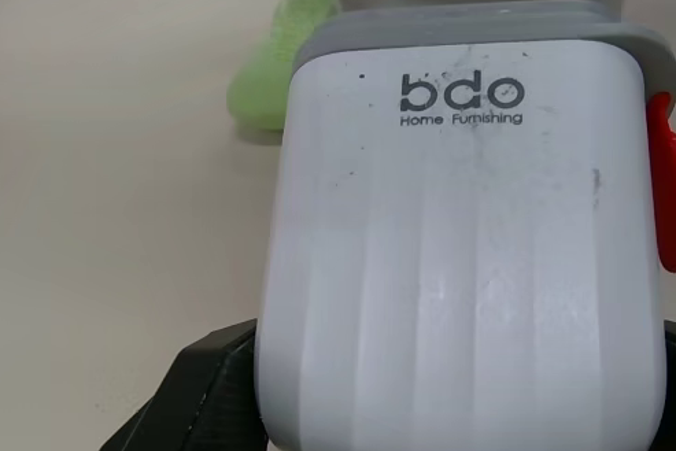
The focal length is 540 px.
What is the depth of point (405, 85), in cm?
8.4
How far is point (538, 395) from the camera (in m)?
0.068
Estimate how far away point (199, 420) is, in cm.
6.4
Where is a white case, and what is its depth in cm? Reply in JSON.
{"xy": [461, 368], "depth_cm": 7.0}
